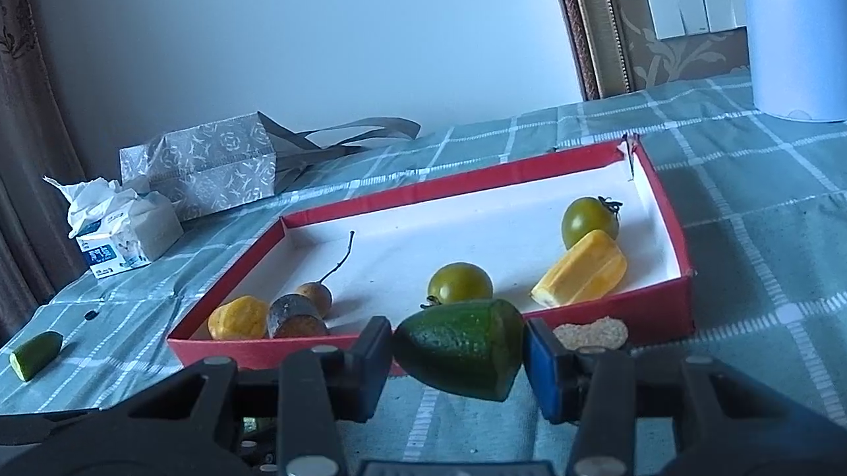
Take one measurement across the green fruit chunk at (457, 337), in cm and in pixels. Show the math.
Physical size ≈ 2.6 cm
Endpoints: (454, 393), (459, 302)
Apparent size = √((459 - 454)² + (393 - 302)²) = 91 px
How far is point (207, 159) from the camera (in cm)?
63.0
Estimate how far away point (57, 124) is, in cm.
97.7
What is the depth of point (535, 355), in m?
0.116
